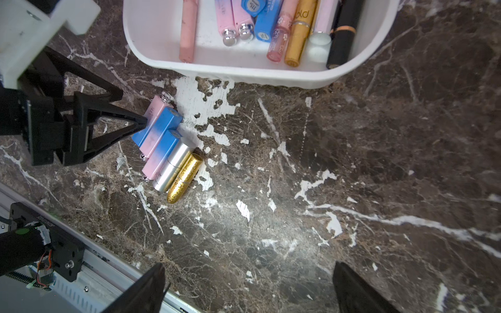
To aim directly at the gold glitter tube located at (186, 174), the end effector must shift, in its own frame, down.
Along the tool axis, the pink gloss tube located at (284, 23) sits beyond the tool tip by 0.162 metres.
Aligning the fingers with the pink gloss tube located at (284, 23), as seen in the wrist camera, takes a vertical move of 0.123 metres up.
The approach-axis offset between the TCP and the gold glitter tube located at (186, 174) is 0.131 metres.
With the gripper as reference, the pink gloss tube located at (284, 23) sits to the right.
